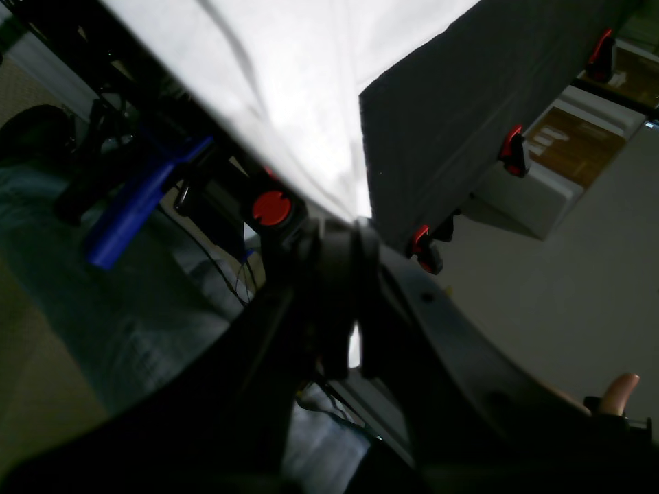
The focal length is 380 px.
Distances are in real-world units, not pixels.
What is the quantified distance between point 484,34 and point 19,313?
122.0 centimetres

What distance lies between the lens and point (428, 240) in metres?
0.544

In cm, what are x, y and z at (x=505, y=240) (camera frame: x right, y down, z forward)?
(86.9, -3.2, 181.5)

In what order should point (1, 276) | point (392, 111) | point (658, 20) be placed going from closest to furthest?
point (392, 111) → point (658, 20) → point (1, 276)

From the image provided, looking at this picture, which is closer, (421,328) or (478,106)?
(421,328)

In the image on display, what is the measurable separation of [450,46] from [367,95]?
0.101 m

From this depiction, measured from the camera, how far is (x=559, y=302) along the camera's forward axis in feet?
5.330

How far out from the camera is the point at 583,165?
1.526 metres

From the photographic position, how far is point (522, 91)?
0.488 m

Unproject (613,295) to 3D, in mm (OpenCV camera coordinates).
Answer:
(1237, 210, 1576)

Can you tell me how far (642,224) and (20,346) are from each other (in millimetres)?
2375

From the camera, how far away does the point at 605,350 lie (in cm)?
150.6

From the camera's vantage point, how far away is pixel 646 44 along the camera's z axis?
153.1 cm

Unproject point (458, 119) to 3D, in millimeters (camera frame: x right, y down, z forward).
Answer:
(141, -139, 404)

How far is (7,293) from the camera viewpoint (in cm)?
95.7

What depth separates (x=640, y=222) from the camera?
5.389 ft

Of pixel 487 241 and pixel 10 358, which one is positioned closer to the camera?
pixel 10 358

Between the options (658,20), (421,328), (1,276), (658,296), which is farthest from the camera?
(658,296)

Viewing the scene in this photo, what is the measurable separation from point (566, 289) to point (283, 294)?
6.223 feet

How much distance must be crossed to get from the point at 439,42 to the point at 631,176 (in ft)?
6.459

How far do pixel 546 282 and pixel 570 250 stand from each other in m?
0.189

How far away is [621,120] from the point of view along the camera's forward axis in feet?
5.091

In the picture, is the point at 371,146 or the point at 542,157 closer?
the point at 371,146
